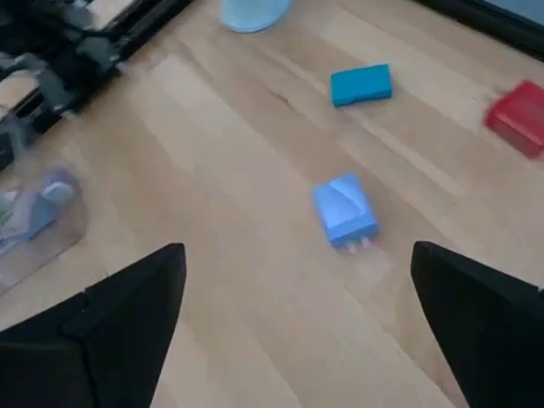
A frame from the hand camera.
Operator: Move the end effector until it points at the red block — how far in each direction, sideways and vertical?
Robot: Right 21.5 cm, up 0.2 cm.
